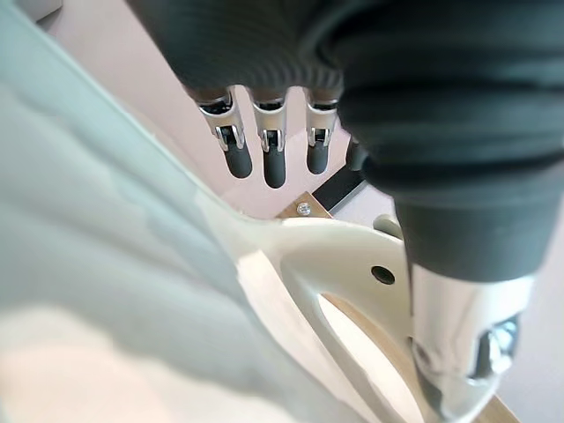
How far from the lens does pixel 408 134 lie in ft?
0.160

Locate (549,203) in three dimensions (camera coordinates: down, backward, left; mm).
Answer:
(-3, -49, -48)

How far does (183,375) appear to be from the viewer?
0.297 feet

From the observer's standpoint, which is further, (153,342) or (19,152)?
(19,152)

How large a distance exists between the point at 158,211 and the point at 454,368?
0.518ft

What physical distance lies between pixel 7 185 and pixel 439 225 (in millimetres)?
175

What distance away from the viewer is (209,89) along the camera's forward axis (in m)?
0.081

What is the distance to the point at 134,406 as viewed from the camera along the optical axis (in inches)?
3.22

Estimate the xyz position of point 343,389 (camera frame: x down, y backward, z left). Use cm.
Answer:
(7.6, -11.8, -2.4)

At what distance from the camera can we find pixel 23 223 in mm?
107

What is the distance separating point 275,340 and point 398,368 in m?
0.059

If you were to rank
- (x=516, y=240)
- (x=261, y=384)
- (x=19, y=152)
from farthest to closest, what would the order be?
1. (x=19, y=152)
2. (x=261, y=384)
3. (x=516, y=240)

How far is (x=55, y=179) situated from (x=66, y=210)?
27 mm

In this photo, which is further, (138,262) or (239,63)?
(138,262)

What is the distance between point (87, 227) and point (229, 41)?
0.112 meters

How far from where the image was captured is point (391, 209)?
0.832ft

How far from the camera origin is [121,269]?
114mm

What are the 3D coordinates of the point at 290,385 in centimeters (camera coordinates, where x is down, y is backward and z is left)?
(6.2, -9.9, 0.0)

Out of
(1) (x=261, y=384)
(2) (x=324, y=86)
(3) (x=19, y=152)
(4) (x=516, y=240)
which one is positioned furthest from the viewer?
(3) (x=19, y=152)

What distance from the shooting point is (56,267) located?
0.324 feet

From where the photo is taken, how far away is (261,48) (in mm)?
59

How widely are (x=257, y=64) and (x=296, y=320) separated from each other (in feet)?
0.385

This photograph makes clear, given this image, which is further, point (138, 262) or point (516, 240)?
point (138, 262)
